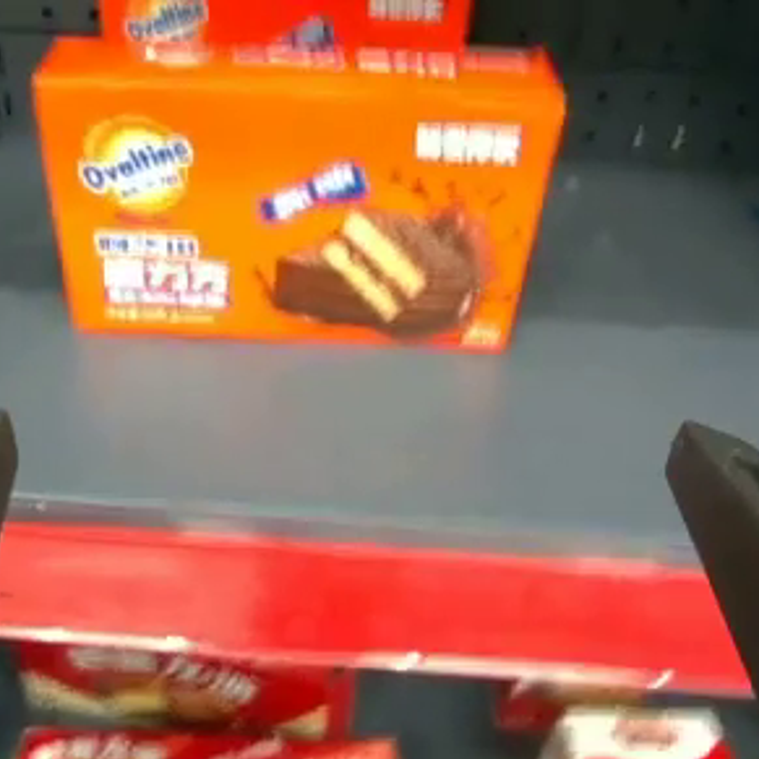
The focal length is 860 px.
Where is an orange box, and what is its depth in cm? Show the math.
Pixel: (301, 191)
Edges: (50, 189), (541, 201)
Size in pixels = sqrt((541 - 50)**2 + (201 - 189)**2) = 491 px
True size ~ 17.8 cm
Depth = focal length * true size / size in pixels = 860 * 17.8 / 491 = 31.2 cm
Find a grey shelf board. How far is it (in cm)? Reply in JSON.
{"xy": [705, 322], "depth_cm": 37.7}
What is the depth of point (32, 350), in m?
0.340
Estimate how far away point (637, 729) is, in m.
0.525
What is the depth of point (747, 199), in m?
0.470
